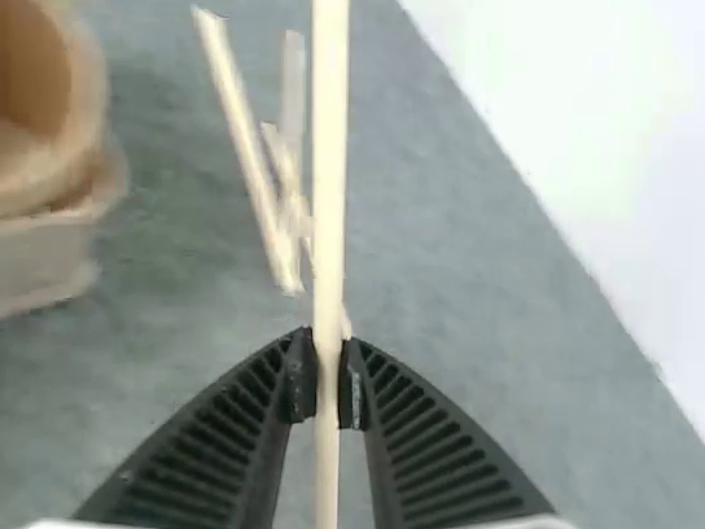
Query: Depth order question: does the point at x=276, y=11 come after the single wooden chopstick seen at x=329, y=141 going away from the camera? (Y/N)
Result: Y
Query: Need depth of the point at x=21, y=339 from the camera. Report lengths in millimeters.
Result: 310 millimeters
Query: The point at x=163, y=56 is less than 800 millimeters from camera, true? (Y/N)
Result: Y
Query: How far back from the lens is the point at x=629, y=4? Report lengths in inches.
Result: 17.0 inches
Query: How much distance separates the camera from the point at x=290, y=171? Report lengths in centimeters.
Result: 42.3 centimeters
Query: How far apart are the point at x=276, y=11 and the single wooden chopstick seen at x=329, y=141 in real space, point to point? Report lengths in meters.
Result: 0.375 meters
